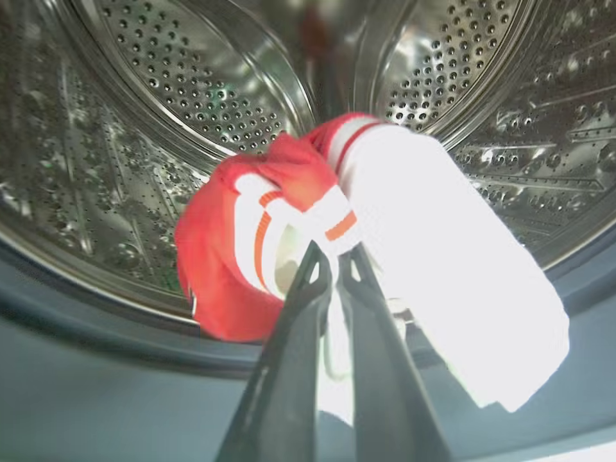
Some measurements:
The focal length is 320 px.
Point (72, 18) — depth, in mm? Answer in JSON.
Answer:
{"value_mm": 338}
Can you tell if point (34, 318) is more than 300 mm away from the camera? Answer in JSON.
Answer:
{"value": false}
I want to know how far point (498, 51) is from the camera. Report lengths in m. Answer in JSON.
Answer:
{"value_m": 0.360}
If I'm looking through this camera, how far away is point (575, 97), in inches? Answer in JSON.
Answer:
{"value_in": 10.9}
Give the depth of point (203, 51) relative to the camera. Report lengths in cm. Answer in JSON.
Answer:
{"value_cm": 38.6}
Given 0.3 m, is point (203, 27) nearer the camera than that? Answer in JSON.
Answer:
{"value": false}
